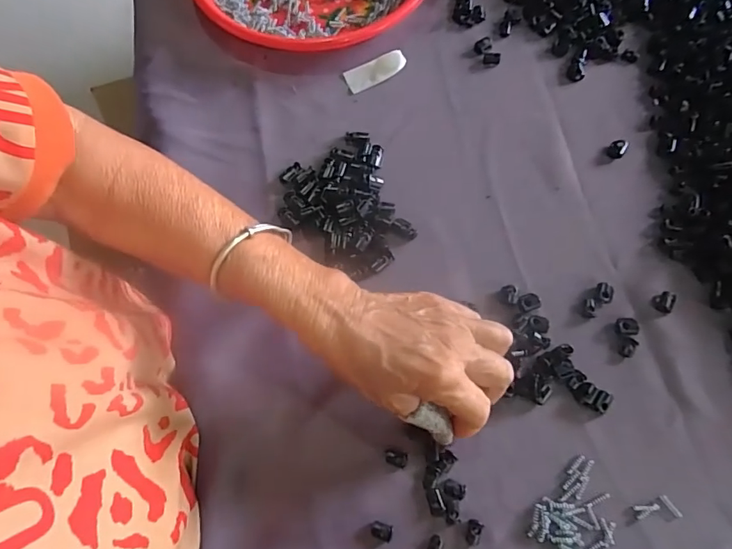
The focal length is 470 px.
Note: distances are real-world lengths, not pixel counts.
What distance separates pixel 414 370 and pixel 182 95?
0.336 metres

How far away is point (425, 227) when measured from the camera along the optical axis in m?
0.379

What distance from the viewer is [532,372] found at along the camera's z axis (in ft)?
1.087

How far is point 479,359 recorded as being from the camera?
10.99 inches

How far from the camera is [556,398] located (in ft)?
1.075

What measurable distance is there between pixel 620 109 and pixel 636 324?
0.638ft

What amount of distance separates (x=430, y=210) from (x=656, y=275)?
17.9 centimetres

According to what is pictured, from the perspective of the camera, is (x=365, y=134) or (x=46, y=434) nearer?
(x=46, y=434)

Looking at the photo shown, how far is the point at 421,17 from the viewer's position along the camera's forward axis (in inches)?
17.71

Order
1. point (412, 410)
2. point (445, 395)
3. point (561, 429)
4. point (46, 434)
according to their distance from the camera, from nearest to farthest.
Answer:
1. point (46, 434)
2. point (445, 395)
3. point (412, 410)
4. point (561, 429)

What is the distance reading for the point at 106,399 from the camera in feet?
0.792

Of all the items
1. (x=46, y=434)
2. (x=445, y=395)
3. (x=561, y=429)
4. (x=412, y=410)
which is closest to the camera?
(x=46, y=434)

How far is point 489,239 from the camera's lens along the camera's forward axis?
372 millimetres

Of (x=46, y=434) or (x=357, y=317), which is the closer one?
(x=46, y=434)

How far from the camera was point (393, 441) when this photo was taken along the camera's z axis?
0.320 meters

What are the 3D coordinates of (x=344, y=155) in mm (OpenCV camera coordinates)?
(-18, -102, 399)

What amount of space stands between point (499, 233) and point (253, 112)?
241 mm

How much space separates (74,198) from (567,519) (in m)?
0.355

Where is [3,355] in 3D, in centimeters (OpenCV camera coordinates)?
(-15.0, 3.3, 19.3)

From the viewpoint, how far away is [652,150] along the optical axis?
0.396 meters

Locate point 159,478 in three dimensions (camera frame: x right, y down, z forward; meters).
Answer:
(-0.120, 0.119, 0.272)

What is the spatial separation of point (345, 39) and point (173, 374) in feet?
1.060
